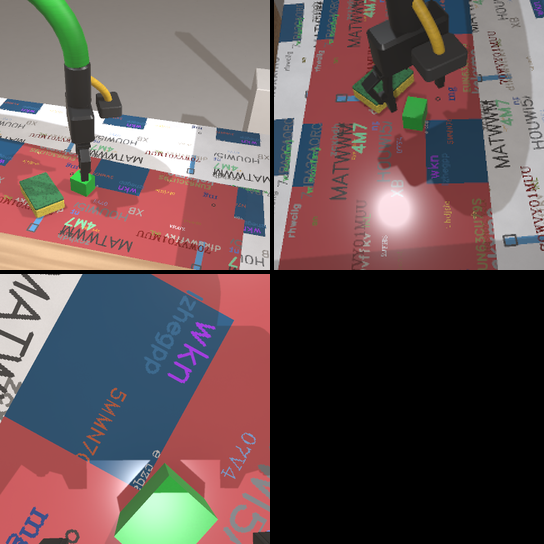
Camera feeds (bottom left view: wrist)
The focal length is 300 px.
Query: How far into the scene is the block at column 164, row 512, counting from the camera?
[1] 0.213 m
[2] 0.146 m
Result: 2
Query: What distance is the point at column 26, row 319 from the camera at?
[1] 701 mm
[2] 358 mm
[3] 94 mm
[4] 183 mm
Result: 4
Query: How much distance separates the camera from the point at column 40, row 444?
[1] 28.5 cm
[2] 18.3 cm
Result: 2
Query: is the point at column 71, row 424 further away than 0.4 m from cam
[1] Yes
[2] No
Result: 2
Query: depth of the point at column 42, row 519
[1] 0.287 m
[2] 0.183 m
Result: 2
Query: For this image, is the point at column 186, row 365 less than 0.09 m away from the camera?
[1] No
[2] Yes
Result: 1
